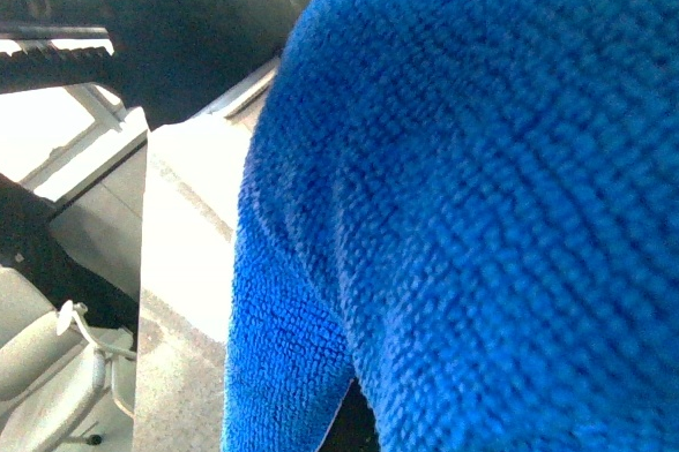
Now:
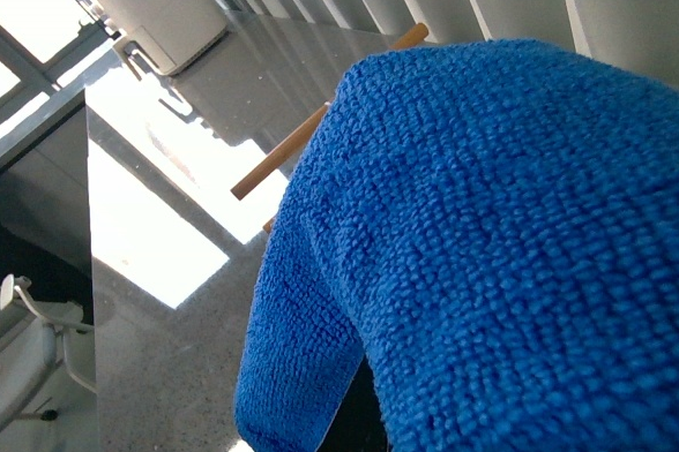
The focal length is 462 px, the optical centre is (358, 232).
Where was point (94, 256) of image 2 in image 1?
[143, 286]
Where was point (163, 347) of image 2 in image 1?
[199, 390]
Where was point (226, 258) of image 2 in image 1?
hidden
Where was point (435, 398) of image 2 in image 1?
on the gripper
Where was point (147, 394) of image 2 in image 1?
[180, 439]
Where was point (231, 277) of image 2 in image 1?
hidden
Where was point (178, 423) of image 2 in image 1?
out of view
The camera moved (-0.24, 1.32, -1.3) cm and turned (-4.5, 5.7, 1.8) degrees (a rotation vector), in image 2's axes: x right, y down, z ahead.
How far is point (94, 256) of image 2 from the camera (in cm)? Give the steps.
Same point in image 1: (143, 286)
Lens distortion: small
Without the rotation = (143, 286) rotated by (4.5, -5.7, -1.8) degrees = (87, 259)
Disparity in x = 87 - 94 = -7 px, too small to triangulate
Depth ≈ 79.5 cm
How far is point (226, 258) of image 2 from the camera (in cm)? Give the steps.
Same point in image 1: hidden, so can't triangulate
Depth ≈ 58.6 cm
